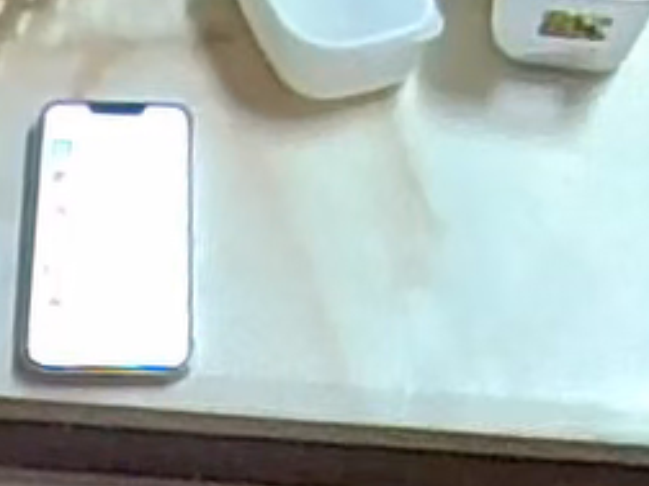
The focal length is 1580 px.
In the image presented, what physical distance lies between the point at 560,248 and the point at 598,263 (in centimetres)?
1.8

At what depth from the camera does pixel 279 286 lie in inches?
26.71

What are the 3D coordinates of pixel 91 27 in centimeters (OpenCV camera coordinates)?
(-11.2, -10.4, 75.7)

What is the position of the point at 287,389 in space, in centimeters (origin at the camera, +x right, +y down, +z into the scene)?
(-1.6, 6.0, 64.8)

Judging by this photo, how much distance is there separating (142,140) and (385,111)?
0.118 m

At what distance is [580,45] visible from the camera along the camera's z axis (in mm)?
749

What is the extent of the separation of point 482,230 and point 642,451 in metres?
0.121

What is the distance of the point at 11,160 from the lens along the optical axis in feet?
2.278

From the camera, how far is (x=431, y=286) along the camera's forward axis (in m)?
0.691

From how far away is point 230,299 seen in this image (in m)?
0.668

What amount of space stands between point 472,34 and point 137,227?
8.11 inches

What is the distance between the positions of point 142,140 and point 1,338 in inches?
4.68

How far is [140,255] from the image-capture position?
67.3 centimetres

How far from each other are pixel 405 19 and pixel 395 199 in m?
0.087

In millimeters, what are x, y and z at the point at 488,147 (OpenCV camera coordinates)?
(76, -44, 744)

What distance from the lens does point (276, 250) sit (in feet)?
2.260

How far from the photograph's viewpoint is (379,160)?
729 millimetres

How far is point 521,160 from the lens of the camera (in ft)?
2.434
